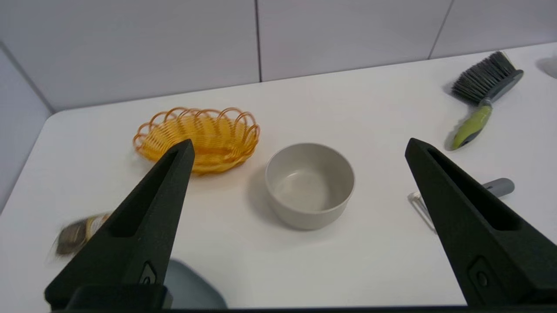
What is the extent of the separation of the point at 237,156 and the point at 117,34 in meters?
0.295

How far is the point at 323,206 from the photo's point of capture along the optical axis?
38.0 cm

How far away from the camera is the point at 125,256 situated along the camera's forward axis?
6.7 centimetres

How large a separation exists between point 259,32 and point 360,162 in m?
0.301

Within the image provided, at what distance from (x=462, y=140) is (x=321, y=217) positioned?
290 mm

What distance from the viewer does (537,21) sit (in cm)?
66.5

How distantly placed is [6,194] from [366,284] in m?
0.509

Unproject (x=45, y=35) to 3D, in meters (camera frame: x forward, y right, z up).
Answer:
(0.436, -0.371, 0.195)

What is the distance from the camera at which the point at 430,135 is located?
48.4 centimetres

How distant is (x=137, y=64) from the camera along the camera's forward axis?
0.501 meters

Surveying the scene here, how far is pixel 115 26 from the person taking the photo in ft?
1.478

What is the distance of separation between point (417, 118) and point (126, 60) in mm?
535

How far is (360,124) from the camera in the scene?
505 mm

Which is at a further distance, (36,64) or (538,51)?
(538,51)

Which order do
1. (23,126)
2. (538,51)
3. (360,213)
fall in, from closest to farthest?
(360,213), (23,126), (538,51)

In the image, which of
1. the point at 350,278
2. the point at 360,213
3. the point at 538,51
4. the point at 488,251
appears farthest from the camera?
the point at 538,51

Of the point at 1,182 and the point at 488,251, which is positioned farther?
the point at 1,182

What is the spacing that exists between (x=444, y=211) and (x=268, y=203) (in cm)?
30.8

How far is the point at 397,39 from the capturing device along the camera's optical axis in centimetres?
60.3

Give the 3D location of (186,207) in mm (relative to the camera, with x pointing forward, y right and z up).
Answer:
(386, -133, -65)

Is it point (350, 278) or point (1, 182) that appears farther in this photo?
point (1, 182)

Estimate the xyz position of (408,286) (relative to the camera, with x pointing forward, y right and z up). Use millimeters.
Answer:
(315, 142, -143)

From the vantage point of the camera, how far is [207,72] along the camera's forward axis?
0.548 m
